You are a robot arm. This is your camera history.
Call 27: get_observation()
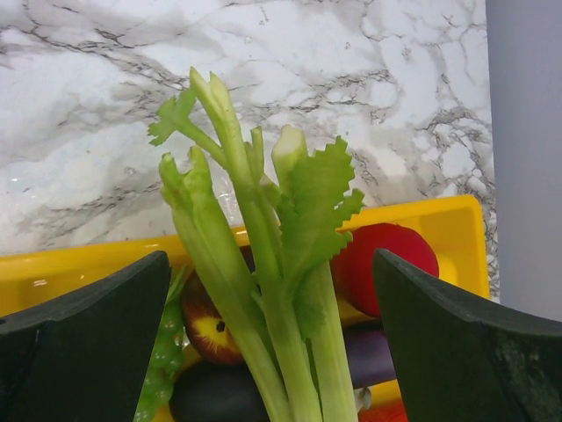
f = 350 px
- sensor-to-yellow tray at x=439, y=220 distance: 330 millimeters
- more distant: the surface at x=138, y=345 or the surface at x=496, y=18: The surface at x=496, y=18
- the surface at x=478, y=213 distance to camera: 311 millimeters
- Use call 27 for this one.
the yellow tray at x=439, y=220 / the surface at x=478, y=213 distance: 34 millimeters
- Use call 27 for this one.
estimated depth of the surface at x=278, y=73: 292 millimeters
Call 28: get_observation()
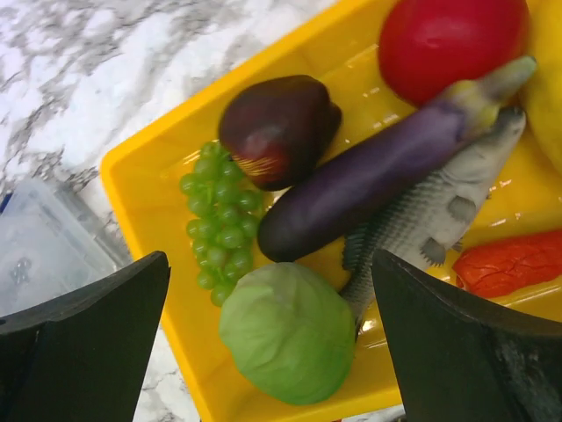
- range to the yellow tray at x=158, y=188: 310 millimeters
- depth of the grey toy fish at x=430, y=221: 223 millimeters
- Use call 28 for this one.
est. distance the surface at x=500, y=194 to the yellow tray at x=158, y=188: 275 millimeters
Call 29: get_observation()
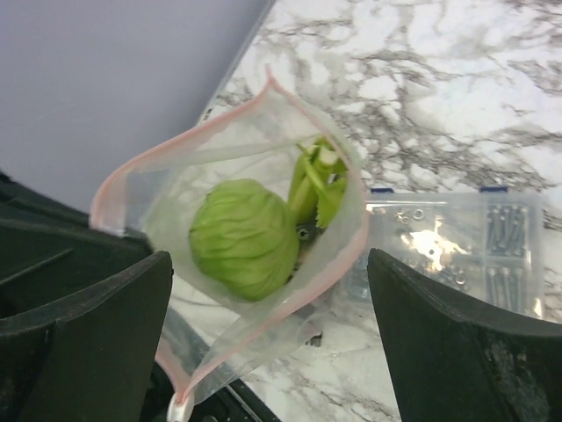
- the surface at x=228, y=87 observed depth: 617 millimeters
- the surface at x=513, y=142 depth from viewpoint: 397 millimeters
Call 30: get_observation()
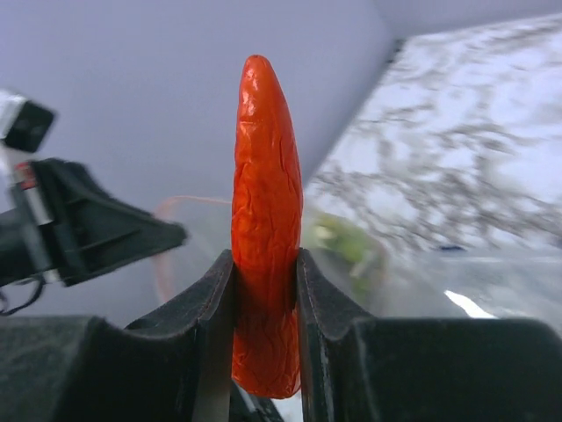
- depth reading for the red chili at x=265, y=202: 120 millimeters
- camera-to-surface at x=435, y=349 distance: 32 millimeters
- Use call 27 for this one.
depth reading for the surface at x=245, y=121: 277 millimeters
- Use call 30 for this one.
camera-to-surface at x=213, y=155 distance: 663 millimeters
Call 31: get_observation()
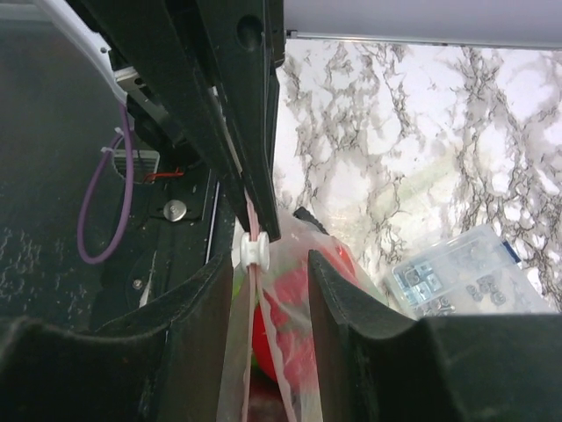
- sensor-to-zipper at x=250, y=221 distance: 135 millimeters
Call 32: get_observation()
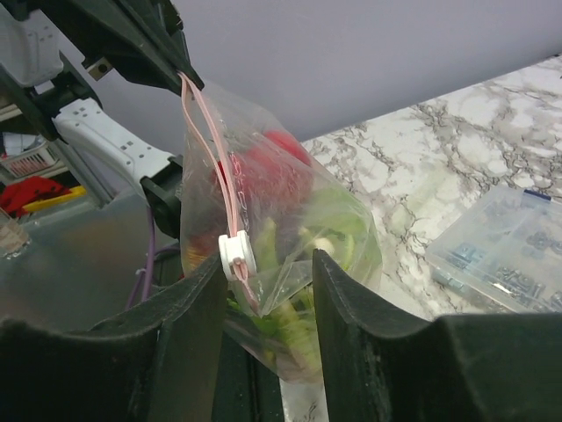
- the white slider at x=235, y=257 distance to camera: 122 millimeters
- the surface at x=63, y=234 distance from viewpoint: 693 millimeters
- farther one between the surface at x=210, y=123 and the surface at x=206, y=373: The surface at x=210, y=123
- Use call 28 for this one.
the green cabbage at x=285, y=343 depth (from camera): 200 millimeters
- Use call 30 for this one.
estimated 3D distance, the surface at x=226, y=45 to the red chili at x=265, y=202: 581 millimeters
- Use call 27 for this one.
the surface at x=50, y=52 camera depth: 217 millimeters
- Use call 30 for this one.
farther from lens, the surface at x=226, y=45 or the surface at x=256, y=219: The surface at x=226, y=45
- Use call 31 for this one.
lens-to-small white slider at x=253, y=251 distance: 129 millimeters
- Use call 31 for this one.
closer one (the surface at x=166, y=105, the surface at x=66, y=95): The surface at x=166, y=105
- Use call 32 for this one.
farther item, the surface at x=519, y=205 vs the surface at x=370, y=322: The surface at x=519, y=205
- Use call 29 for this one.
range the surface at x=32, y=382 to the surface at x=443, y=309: 89 millimeters
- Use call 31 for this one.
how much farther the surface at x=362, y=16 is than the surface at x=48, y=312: 178 millimeters
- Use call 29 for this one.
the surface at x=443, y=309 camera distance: 83 millimeters
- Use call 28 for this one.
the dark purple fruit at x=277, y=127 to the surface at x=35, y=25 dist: 338 millimeters
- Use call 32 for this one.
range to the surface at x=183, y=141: 718 millimeters
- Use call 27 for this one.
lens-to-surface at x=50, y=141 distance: 216 millimeters
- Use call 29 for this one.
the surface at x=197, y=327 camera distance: 536 millimeters
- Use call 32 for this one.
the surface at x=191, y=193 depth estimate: 189 millimeters
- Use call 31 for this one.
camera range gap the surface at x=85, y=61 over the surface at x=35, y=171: 76 millimeters
